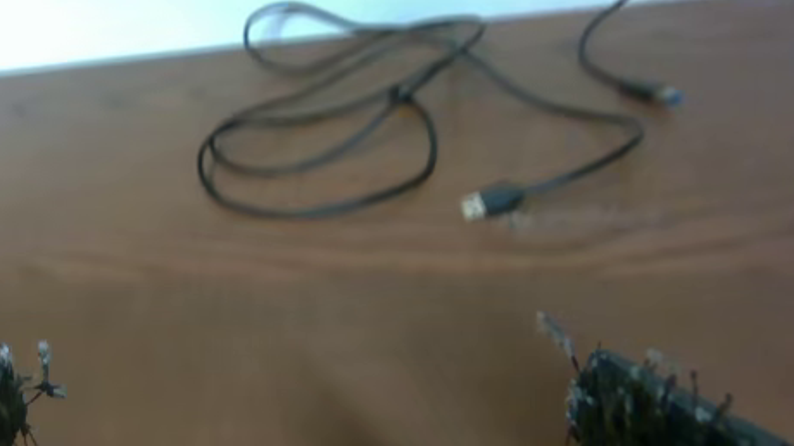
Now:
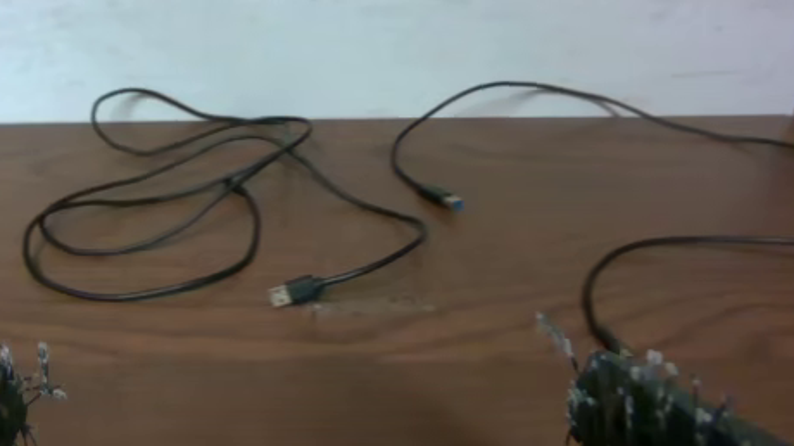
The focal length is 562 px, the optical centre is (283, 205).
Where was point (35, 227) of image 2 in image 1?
[206, 149]
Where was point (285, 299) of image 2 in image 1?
[479, 209]
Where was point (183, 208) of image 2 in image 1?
[350, 122]
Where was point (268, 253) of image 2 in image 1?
[449, 163]
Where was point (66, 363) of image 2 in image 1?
[256, 278]
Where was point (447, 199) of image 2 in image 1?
[661, 94]
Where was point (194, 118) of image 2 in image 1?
[348, 29]
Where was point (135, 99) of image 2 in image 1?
[285, 14]
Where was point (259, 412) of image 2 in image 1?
[465, 327]
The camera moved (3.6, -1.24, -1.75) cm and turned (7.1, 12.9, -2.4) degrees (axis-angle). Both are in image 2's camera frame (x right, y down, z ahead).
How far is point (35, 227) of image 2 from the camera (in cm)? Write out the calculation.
In image 1: (206, 149)
Lens distortion: small
Without the rotation = (206, 149) rotated by (-7.1, -12.9, 2.4) degrees = (72, 212)
Shift in x = 72 − 35 = 37 px
Pixels from centre = 72 − 283 = -211 px
Depth = (focal length × move right − pixels from centre × move ahead) ÷ shift = (562 × 3.6 − (-211) × (-1.75)) ÷ 37 = (2023.2 − 369.25) ÷ 37 = 1653.95 ÷ 37 = 44.7 cm
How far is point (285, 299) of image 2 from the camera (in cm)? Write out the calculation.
In image 1: (479, 209)
Lens distortion: small
Without the rotation = (479, 209) rotated by (-7.1, -12.9, 2.4) degrees = (345, 283)
Shift in x = 345 − 285 = 60 px
Pixels from centre = 345 − 283 = 62 px
Depth = (focal length × move right − pixels from centre × move ahead) ÷ shift = (562 × 3.6 − 62 × (-1.75)) ÷ 60 = (2023.2 − (-108.5)) ÷ 60 = 2131.7 ÷ 60 = 35.5 cm
